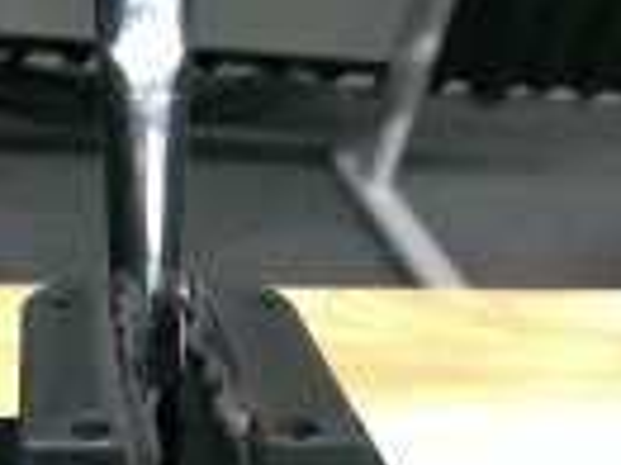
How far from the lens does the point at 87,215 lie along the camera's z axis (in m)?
1.589

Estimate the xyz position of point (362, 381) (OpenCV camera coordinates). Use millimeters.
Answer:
(17, 53, 374)

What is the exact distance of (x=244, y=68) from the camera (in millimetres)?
2128

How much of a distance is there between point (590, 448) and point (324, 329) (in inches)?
4.00

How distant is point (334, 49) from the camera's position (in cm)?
175.0

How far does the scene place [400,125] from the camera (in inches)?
72.06

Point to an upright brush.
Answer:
(144, 116)

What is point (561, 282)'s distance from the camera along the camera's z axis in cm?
183.1

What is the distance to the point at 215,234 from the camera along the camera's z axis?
1645mm

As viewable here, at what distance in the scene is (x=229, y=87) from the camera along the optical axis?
211.6 cm

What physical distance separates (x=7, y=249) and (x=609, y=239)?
1.100 m

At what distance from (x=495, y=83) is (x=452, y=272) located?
869mm

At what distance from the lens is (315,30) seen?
1715 millimetres

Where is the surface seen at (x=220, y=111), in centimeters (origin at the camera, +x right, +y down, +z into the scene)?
(-18.2, -23.6, 206.0)
